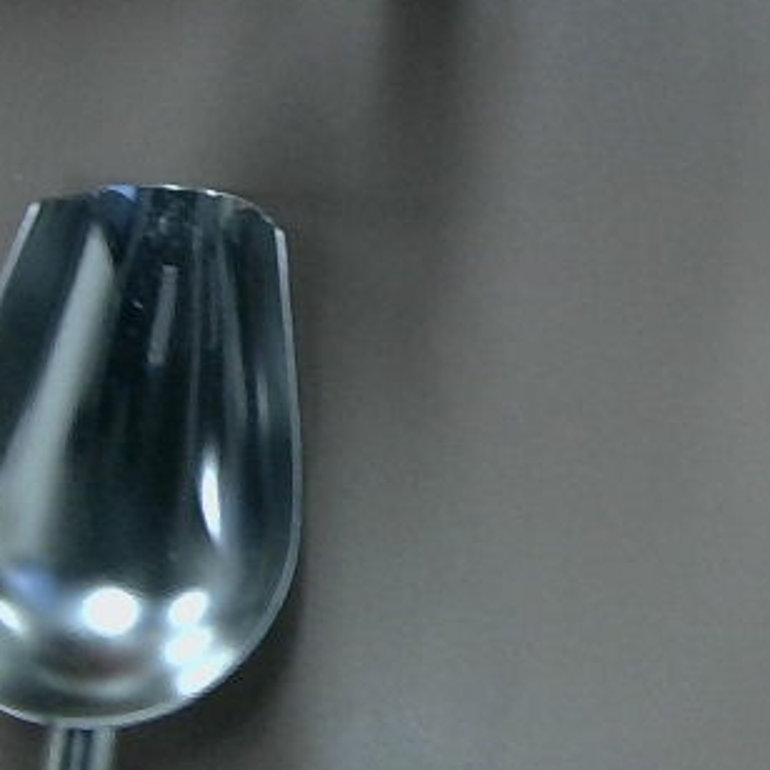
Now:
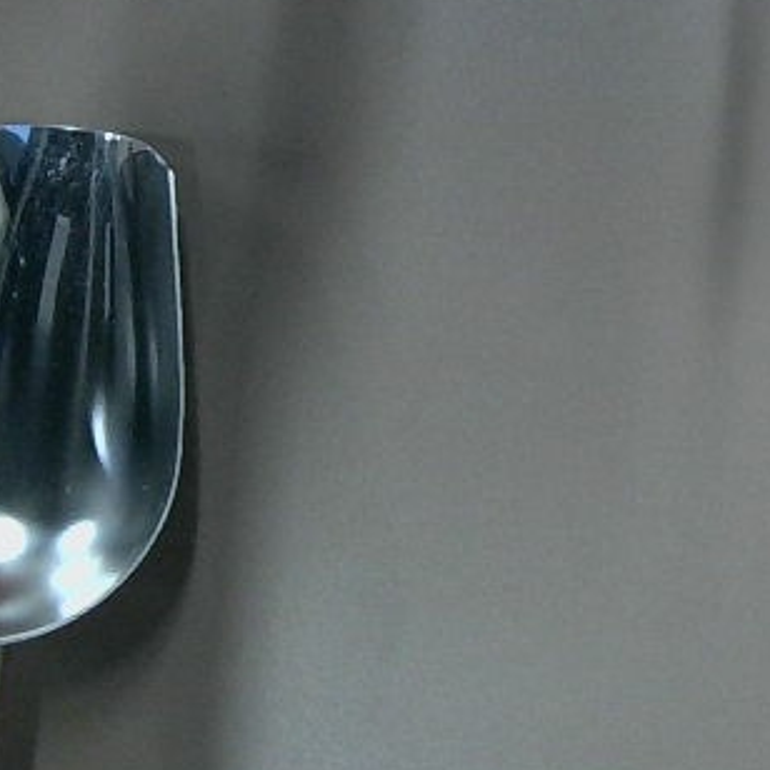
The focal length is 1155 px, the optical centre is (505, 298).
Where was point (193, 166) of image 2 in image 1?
[296, 223]
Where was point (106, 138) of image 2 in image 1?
[209, 197]
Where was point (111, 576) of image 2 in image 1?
[228, 650]
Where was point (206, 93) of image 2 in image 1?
[306, 147]
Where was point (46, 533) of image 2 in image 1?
[155, 604]
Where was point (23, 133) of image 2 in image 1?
[129, 194]
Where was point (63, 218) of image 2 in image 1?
[168, 280]
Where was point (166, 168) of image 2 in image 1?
[272, 227]
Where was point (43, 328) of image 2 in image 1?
[151, 393]
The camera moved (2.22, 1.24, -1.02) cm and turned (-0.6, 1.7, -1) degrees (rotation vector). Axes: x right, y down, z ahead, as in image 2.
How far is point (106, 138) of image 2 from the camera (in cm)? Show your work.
Same point in image 1: (209, 197)
Lens distortion: small
With the camera's turn undone = (209, 197) rotated by (0.6, -1.7, 1) degrees = (174, 178)
Shift in x = 174 − 106 = 68 px
Pixels from centre = 174 − 505 = -331 px
Depth = (focal length × move right − pixels from centre × move ahead) ÷ shift = (1155 × 2.22 − (-331) × (-1.02)) ÷ 68 = (2564.1 − 337.62) ÷ 68 = 2226.48 ÷ 68 = 32.7 cm
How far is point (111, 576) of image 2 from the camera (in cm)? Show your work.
Same point in image 1: (228, 650)
Lens distortion: small
With the camera's turn undone = (228, 650) rotated by (0.6, -1.7, 1) degrees = (186, 634)
Shift in x = 186 − 111 = 75 px
Pixels from centre = 186 − 505 = -319 px
Depth = (focal length × move right − pixels from centre × move ahead) ÷ shift = (1155 × 2.22 − (-319) × (-1.02)) ÷ 75 = (2564.1 − 325.38) ÷ 75 = 2238.72 ÷ 75 = 29.8 cm
